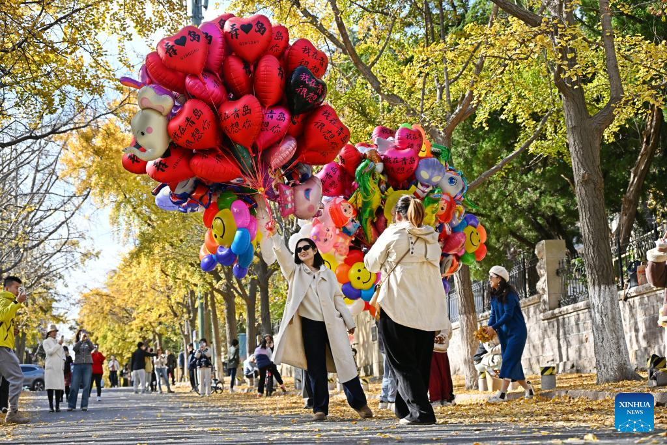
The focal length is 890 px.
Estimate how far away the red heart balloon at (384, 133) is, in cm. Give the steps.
Opposite edges: (371, 135), (395, 131)
Real size ≈ 36.0 cm
Size in pixels = √((395 - 371)² + (135 - 131)²) = 24 px
Distance from the camera = focal length · real size / size in pixels = 890 · 36.0 / 24 = 1335.0 cm
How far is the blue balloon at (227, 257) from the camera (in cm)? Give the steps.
Opposite edges: (215, 256), (235, 256)
Real size ≈ 26.6 cm
Size in pixels = 235 - 215 = 20 px
Distance from the camera = focal length · real size / size in pixels = 890 · 26.6 / 20 = 1183.7 cm
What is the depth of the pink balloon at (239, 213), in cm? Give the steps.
Opposite edges: (236, 199), (246, 228)
Real size ≈ 38.7 cm
Size in pixels = √((246 - 236)² + (228 - 199)²) = 31 px
Distance from the camera = focal length · real size / size in pixels = 890 · 38.7 / 31 = 1111.1 cm
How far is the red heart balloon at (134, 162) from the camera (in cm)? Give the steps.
Opposite edges: (121, 159), (146, 171)
Real size ≈ 35.0 cm
Size in pixels = √((146 - 121)² + (171 - 159)²) = 28 px
Distance from the camera = focal length · real size / size in pixels = 890 · 35.0 / 28 = 1112.5 cm
